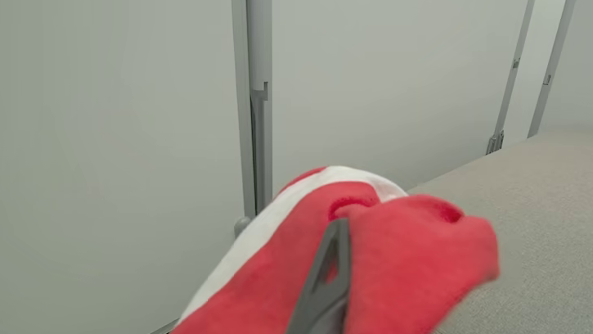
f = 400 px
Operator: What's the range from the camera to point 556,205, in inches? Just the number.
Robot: 23.4
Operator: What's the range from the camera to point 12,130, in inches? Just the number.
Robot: 21.4
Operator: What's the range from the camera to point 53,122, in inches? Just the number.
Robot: 22.4
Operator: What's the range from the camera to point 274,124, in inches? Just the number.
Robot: 31.7
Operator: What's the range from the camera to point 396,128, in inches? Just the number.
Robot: 41.6
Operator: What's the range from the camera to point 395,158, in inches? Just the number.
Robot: 43.3
